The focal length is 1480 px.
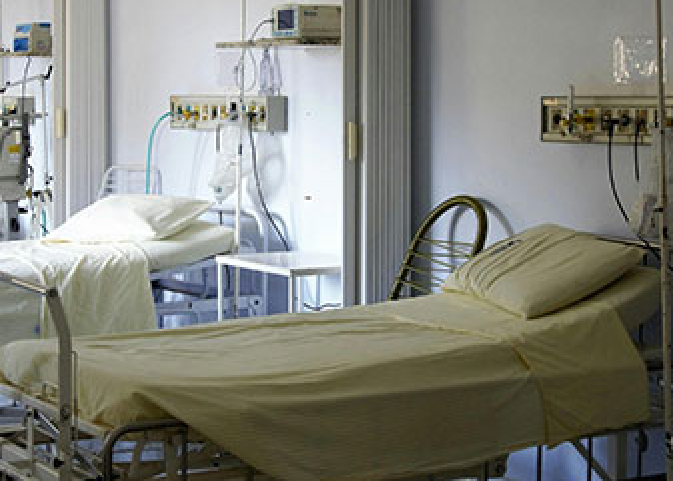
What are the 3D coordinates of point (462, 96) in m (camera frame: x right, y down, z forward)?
(0.52, -0.60, 6.15)

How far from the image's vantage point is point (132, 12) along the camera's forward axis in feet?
27.6

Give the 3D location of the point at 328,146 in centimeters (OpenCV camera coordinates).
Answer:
(-4, -44, 694)

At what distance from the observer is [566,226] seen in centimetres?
566

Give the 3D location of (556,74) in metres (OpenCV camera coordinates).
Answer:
(0.84, -0.64, 5.69)

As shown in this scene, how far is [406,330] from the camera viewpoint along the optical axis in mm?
4899

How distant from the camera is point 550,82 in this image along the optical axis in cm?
572

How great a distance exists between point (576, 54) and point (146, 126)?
3418mm

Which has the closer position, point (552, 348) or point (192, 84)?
point (552, 348)

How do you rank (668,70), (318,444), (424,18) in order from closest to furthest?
1. (318,444)
2. (668,70)
3. (424,18)

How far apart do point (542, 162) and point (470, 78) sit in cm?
54

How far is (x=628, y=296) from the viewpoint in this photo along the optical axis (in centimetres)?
495

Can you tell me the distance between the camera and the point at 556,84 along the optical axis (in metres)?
5.69

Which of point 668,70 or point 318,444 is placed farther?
point 668,70

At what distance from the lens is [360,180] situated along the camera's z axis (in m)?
6.21

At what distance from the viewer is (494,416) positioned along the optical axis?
4.46 m

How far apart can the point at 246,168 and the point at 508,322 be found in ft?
9.58

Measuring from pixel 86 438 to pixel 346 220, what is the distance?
6.89ft

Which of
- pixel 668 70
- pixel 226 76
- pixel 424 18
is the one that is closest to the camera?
pixel 668 70

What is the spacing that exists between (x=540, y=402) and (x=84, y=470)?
139 centimetres

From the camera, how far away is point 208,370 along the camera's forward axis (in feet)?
14.1

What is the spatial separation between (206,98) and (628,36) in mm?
2835

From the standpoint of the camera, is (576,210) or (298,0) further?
(298,0)
